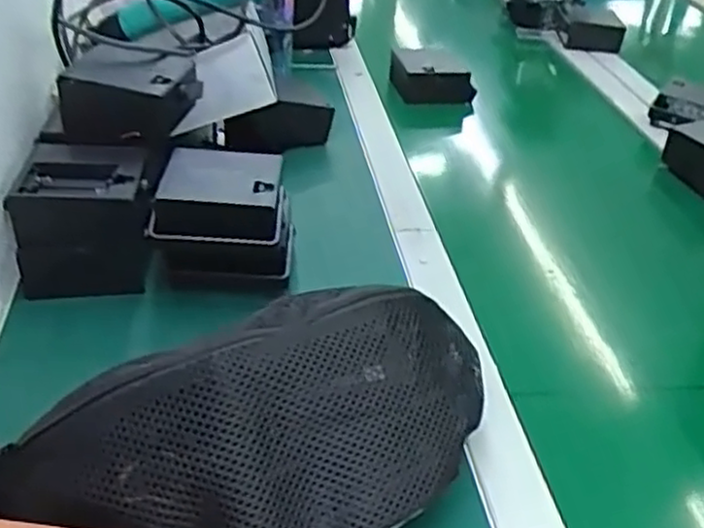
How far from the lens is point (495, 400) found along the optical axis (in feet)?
1.508

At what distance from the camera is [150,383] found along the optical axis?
0.365 meters

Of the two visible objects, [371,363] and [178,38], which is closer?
[371,363]

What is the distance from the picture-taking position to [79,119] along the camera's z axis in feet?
1.929

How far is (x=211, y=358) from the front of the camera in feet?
1.204

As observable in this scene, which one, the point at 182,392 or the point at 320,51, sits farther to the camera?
the point at 320,51

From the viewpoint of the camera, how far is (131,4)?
2.350 feet

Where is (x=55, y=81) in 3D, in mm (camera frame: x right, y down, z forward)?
(-232, -143, 590)

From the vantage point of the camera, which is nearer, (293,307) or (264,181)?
(293,307)

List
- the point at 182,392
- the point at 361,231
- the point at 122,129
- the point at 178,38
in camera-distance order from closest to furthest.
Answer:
the point at 182,392 < the point at 122,129 < the point at 178,38 < the point at 361,231

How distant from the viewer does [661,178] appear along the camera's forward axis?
833mm

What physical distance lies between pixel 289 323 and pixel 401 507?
0.110 m

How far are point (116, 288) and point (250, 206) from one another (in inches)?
4.69

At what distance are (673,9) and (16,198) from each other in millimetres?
1639

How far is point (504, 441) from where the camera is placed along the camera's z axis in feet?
1.448

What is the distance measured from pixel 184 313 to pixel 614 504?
0.797 meters

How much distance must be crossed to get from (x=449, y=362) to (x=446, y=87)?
1.799 ft

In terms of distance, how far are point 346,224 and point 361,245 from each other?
0.111ft

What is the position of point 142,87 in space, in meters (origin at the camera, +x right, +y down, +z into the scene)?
(-0.165, -0.138, 0.591)

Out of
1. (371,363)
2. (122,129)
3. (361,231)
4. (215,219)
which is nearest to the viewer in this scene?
(371,363)

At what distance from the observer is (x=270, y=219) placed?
0.525 metres

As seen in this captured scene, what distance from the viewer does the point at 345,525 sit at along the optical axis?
36.9 centimetres

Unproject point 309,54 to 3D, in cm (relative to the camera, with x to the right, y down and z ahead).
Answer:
(-5.6, -27.3, 97.9)
